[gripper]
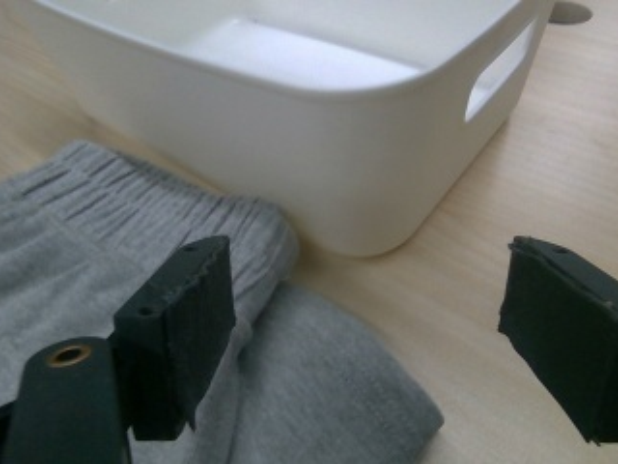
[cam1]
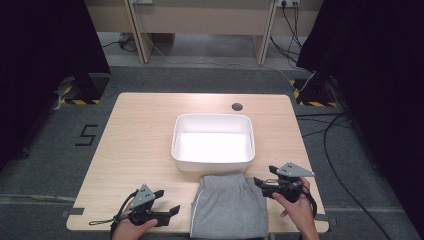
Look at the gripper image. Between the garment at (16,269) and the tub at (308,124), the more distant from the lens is the garment.
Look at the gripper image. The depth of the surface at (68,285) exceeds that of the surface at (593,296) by 0.110 m.
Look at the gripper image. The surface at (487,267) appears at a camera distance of 0.191 m.
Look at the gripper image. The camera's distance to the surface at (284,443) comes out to 0.137 m.
